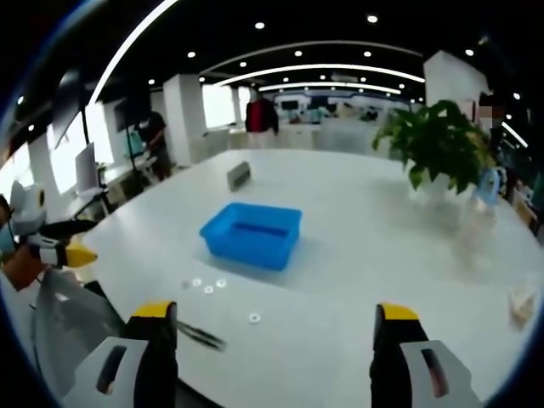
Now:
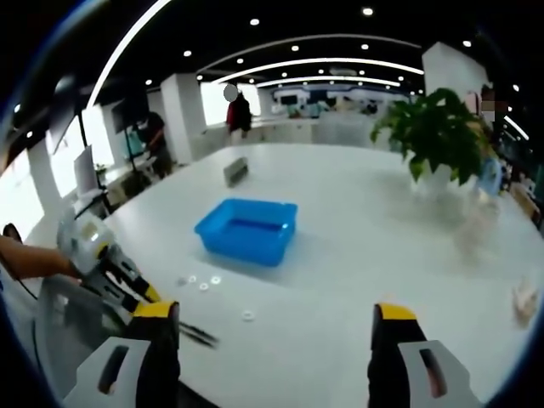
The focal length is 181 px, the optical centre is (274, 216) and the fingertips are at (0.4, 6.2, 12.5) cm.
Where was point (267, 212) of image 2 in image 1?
[272, 218]
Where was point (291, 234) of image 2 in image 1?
[295, 239]
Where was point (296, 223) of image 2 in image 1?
[300, 228]
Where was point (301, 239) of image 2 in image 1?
[305, 244]
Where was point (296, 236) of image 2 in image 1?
[300, 241]
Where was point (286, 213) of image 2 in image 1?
[292, 219]
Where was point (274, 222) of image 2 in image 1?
[279, 227]
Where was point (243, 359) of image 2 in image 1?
[250, 361]
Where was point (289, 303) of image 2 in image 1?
[294, 306]
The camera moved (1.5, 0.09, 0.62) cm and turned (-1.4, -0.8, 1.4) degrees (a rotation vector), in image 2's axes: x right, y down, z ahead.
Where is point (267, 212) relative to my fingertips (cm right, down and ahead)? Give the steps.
Same point in image 1: (272, 218)
Lens distortion: small
Corrected for the turn = (272, 218) rotated by (1.4, 0.8, -1.4) degrees = (275, 214)
Disparity in x = 275 − 267 = 8 px, too small to triangulate
Depth ≈ 37.3 cm
Right of the camera = (x − centre x) × depth ÷ focal length = (267 − 274) × 37.3 ÷ 181 = -1.4 cm
Down from the camera = (y − centre y) × depth ÷ focal length = (212 − 216) × 37.3 ÷ 181 = -0.8 cm
From the fingertips = (right, down, depth) − fingertips = (-1.4, -0.8, 37.3) − (0.4, 6.2, 12.5) = (-1.8, -7.0, 24.8) cm
Between the fingers? no
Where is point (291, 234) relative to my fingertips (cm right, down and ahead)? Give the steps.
Same point in image 1: (295, 239)
Lens distortion: small
Corrected for the turn = (295, 239) rotated by (1.4, 0.8, -1.4) degrees = (298, 234)
Disparity in x = 298 − 291 = 7 px, too small to triangulate
Depth ≈ 34.1 cm
Right of the camera = (x − centre x) × depth ÷ focal length = (291 − 274) × 34.1 ÷ 181 = 3.2 cm
Down from the camera = (y − centre y) × depth ÷ focal length = (234 − 216) × 34.1 ÷ 181 = 3.4 cm
From the fingertips = (right, down, depth) − fingertips = (3.2, 3.4, 34.1) − (0.4, 6.2, 12.5) = (2.8, -2.8, 21.6) cm
Between the fingers? no
